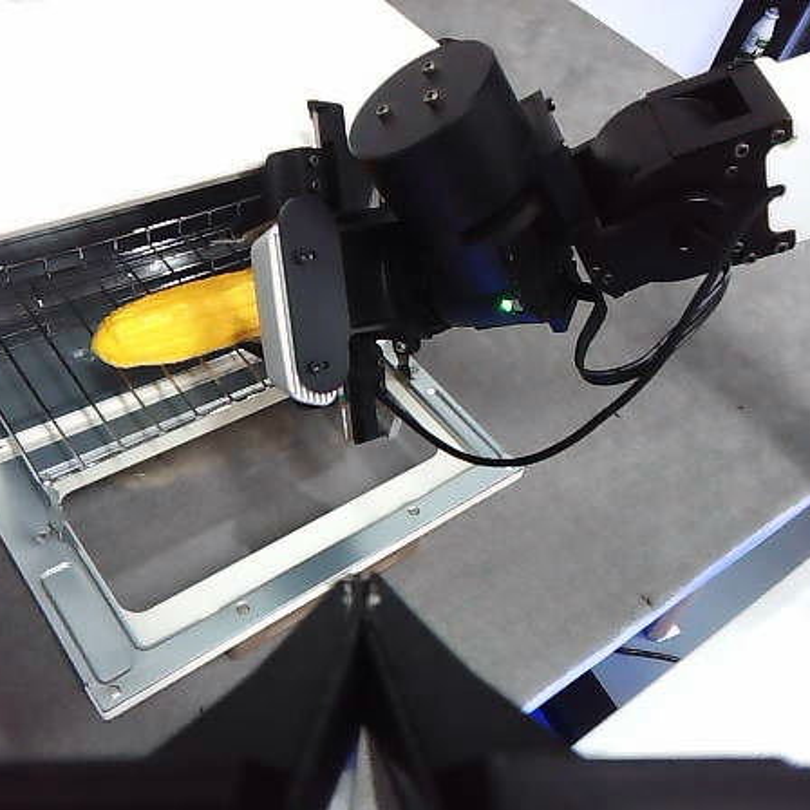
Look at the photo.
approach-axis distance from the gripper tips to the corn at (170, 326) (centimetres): 32.4
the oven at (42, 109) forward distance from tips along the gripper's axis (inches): 12.6
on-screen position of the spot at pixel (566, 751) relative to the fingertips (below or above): below
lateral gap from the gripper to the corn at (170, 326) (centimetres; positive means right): -10.2
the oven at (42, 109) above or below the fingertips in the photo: above
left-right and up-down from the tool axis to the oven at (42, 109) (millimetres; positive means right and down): (-154, -79)
